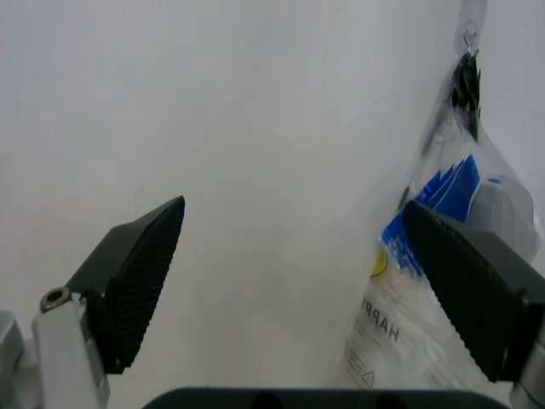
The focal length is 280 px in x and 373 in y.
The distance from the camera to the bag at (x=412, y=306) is 403 millimetres.
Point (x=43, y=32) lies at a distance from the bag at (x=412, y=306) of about 559 millimetres.
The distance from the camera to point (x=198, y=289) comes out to 419 millimetres.
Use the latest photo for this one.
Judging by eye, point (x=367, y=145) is 415 millimetres from the camera.
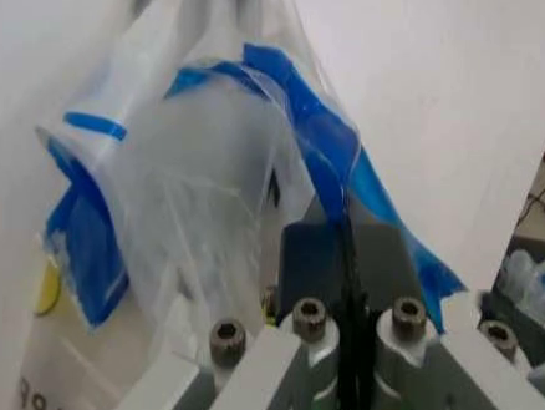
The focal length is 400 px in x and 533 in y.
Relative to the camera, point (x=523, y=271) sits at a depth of 994 millimetres.
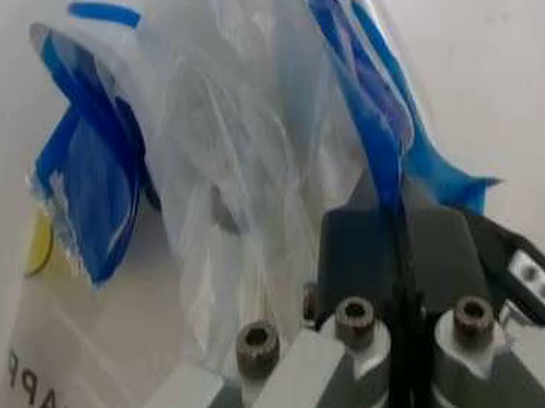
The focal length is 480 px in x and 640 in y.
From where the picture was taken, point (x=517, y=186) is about 470 millimetres away.
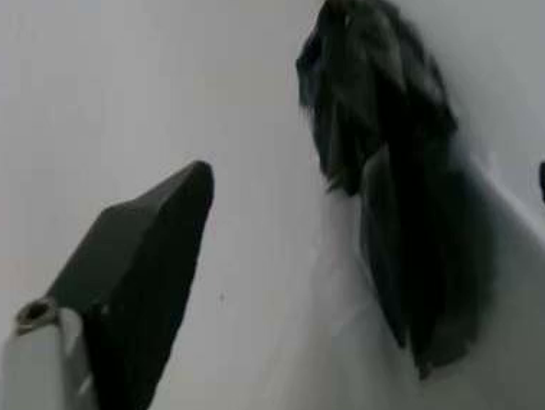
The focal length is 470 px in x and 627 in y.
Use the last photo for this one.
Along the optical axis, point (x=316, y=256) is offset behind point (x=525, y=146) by 66 millimetres.
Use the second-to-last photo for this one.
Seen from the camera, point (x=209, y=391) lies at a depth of 77 millimetres.
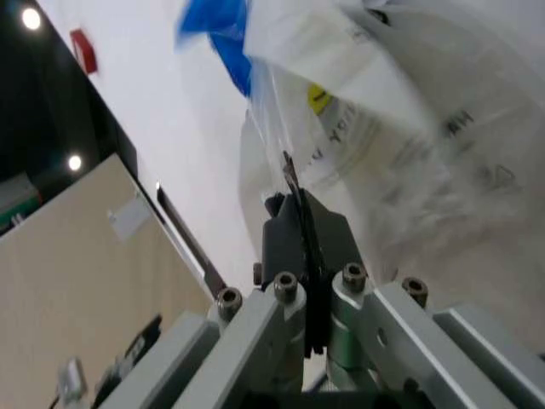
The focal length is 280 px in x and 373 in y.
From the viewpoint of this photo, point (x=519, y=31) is 269 millimetres away.
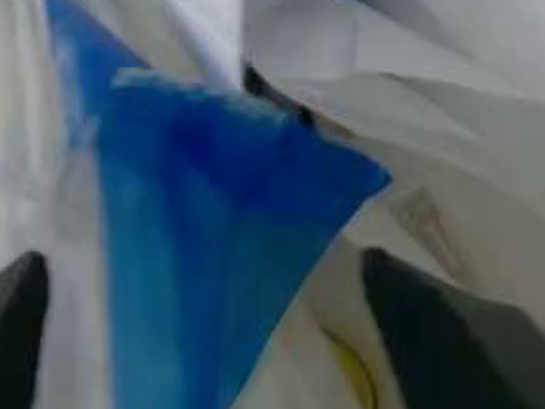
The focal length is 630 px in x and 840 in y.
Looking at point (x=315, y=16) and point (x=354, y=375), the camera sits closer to point (x=315, y=16).
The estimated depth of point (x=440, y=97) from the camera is 170 millimetres.
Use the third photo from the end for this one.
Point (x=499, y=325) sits 152 millimetres from the camera.
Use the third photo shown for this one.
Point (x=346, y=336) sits 85 millimetres from the camera.
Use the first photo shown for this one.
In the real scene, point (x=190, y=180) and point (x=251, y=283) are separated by 149 millimetres, point to point.
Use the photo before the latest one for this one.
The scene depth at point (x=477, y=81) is 293 millimetres.
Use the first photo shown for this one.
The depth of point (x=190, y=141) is 381 millimetres.
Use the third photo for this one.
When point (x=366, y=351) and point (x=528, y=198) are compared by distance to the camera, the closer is point (x=366, y=351).
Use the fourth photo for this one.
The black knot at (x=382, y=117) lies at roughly 154 millimetres from the camera.
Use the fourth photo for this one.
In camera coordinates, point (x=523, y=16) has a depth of 145 millimetres.
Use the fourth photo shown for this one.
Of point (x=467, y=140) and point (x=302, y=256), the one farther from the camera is point (x=302, y=256).
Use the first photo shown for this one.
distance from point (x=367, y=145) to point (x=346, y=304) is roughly 195 millimetres
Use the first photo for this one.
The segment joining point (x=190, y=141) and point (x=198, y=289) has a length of 166 millimetres.
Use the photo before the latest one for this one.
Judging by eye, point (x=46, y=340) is 1865 millimetres from the camera.
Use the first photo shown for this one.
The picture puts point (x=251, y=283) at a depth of 429 millimetres.
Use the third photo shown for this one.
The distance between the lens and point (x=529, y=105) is 429 millimetres.
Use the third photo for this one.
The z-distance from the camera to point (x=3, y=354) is 307 millimetres.
